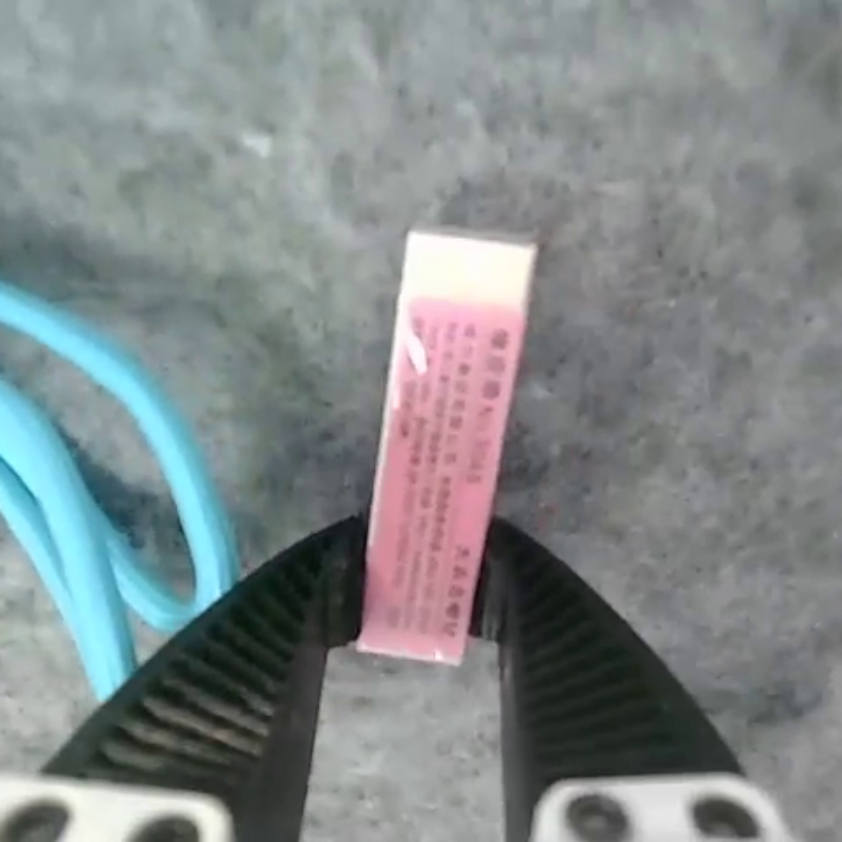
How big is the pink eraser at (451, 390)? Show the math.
Physical size: about 6.2 cm
Endpoints: (415, 657), (473, 233)
Size in the image = sqrt((473 - 415)^2 + (657 - 233)^2) = 428 px
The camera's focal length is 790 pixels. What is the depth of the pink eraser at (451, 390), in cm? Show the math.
Distance = focal length * physical size / size in the image = 790 * 6.2 / 428 = 11.4 cm
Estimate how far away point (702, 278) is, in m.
0.110
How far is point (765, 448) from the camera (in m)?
0.117
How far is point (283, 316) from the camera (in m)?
0.114
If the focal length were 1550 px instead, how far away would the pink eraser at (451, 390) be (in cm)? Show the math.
Distance = focal length * physical size / size in the image = 1550 * 6.2 / 428 = 22.5 cm
